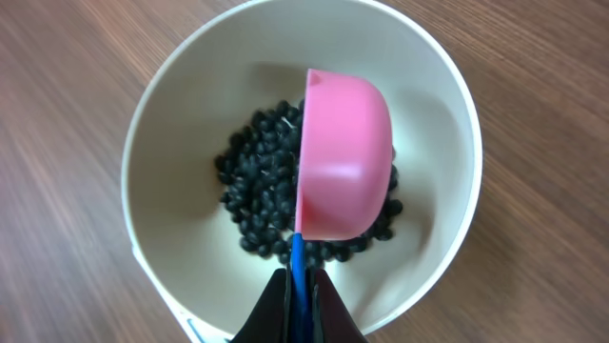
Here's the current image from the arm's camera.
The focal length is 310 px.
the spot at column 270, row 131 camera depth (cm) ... 20.6
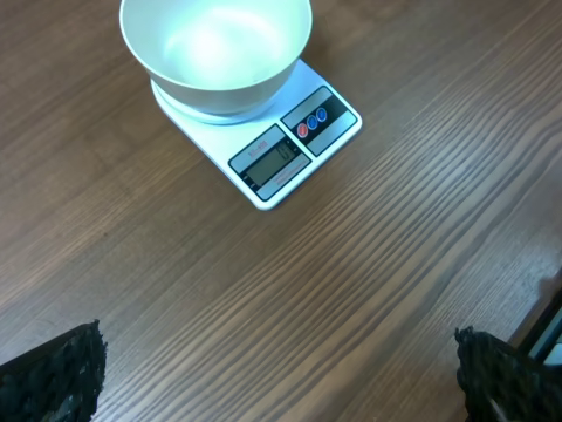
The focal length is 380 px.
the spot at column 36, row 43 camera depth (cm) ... 43.1
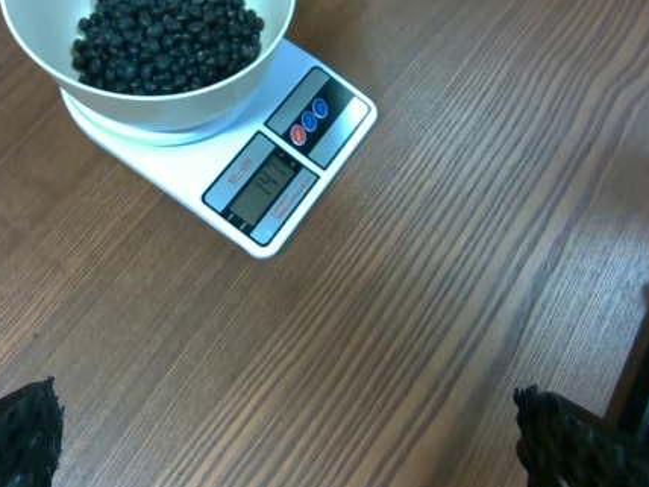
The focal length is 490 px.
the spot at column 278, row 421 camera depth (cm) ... 31.1
